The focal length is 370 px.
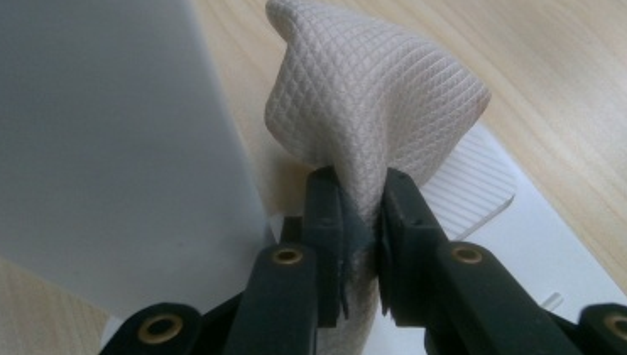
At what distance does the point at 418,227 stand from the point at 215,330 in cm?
4.1

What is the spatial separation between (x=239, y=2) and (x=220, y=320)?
193 millimetres

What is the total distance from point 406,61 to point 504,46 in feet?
0.496

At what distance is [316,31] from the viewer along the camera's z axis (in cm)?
8.3

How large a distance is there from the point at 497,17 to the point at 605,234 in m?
0.134

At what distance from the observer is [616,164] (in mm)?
178

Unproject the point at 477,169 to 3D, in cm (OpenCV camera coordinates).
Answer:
(6.7, -0.3, 14.9)

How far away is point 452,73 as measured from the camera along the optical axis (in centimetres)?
9.9

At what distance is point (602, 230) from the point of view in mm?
164

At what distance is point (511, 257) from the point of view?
14.0 centimetres

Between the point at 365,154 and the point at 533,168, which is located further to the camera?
the point at 533,168

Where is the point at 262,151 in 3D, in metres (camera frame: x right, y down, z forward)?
(-0.023, -0.012, 0.172)

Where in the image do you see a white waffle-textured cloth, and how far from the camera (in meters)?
[370,107], 0.085 meters

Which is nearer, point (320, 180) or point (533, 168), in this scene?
point (320, 180)

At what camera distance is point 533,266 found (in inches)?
5.51

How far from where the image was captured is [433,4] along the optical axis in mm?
217

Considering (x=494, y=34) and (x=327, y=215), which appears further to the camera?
(x=494, y=34)

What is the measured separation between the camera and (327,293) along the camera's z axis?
74 mm
